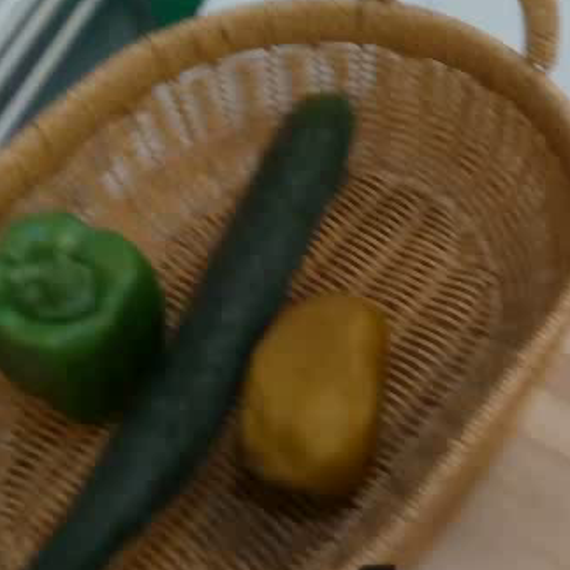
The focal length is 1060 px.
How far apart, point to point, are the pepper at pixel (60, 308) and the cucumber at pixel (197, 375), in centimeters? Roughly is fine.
6 centimeters
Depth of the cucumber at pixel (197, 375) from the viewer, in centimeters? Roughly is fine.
42 centimeters
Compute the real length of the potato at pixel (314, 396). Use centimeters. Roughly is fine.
9 centimeters
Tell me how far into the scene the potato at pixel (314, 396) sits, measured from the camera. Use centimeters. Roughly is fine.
42 centimeters
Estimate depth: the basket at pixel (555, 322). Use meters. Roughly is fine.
0.41 meters
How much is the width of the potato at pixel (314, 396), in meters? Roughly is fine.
0.06 meters
